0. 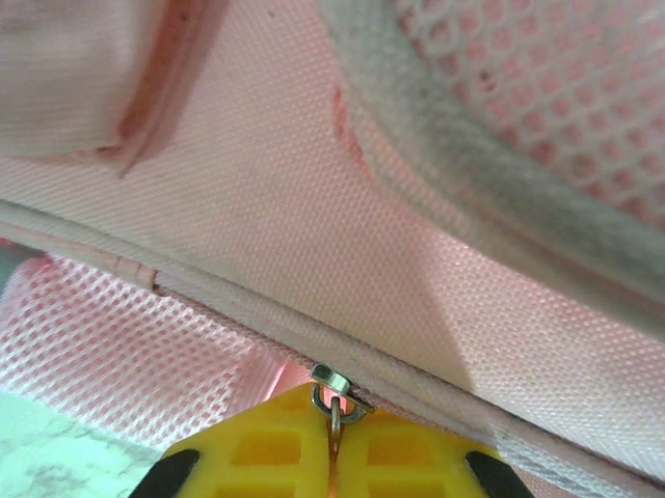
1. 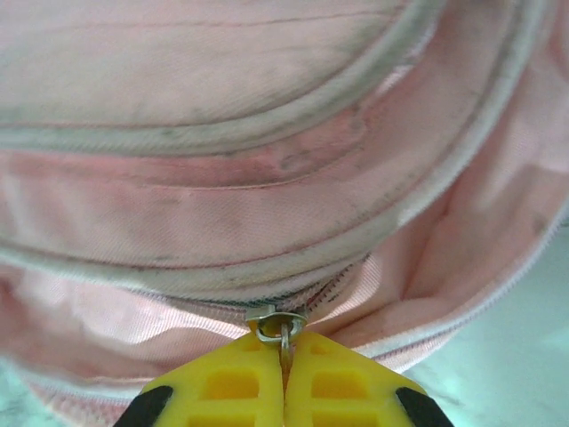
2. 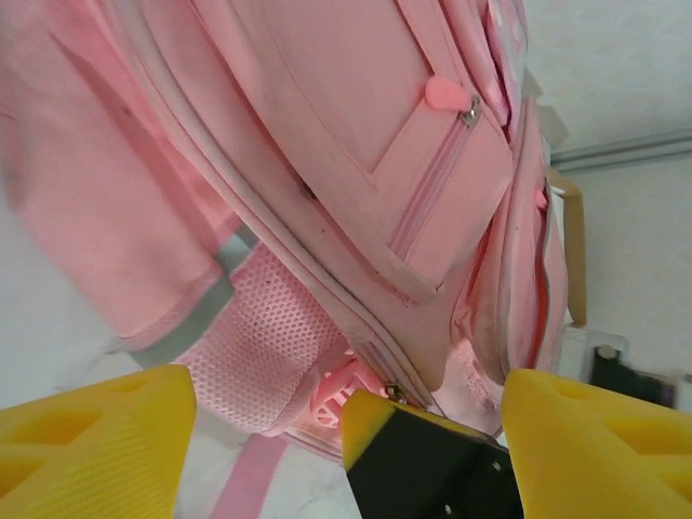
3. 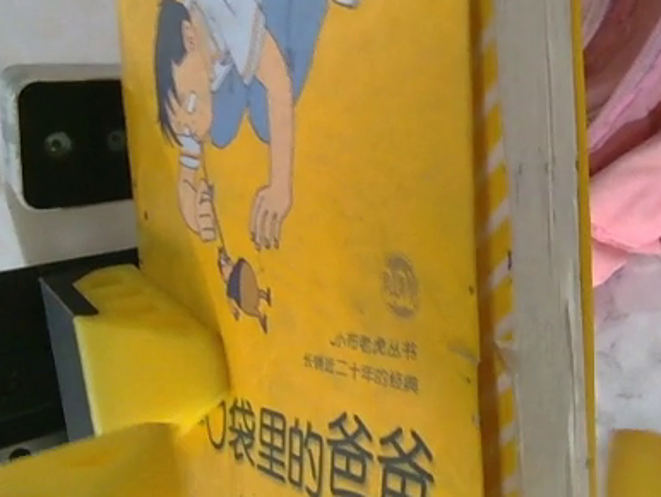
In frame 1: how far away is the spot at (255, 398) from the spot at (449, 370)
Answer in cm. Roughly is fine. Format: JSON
{"value_cm": 15}
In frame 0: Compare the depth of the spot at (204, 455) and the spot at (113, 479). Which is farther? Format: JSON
{"value": "spot at (113, 479)"}
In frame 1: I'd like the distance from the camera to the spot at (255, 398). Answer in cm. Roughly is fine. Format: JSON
{"value_cm": 6}
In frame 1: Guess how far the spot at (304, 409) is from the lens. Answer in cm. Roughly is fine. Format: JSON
{"value_cm": 6}
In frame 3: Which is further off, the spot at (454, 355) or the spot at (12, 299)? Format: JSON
{"value": "spot at (12, 299)"}
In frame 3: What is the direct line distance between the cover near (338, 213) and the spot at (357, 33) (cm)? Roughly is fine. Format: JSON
{"value_cm": 3}
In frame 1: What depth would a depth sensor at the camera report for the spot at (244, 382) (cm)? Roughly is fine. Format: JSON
{"value_cm": 7}
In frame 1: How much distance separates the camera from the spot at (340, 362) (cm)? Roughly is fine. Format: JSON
{"value_cm": 7}
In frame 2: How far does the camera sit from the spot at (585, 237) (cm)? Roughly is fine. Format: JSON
{"value_cm": 73}
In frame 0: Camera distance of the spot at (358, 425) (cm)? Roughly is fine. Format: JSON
{"value_cm": 7}
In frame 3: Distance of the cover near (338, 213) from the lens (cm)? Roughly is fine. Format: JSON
{"value_cm": 11}
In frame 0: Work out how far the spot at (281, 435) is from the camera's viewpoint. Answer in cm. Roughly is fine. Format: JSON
{"value_cm": 7}
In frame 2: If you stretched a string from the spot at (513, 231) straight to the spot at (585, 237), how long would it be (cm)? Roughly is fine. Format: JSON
{"value_cm": 61}
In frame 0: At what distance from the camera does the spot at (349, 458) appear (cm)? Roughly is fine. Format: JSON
{"value_cm": 6}
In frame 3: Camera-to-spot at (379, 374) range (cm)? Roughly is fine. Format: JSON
{"value_cm": 11}
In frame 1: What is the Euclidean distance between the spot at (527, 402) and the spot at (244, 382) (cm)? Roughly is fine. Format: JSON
{"value_cm": 16}
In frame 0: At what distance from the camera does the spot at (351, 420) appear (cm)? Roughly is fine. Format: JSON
{"value_cm": 7}
